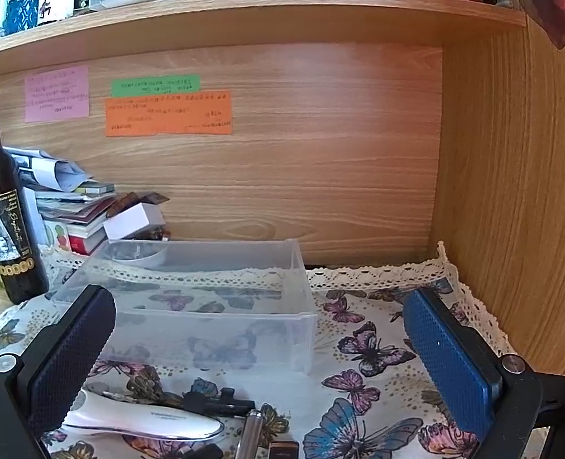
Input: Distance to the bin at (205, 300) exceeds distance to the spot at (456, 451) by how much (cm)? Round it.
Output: 23 cm
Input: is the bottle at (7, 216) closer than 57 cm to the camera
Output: yes
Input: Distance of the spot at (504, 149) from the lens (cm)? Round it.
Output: 30 cm
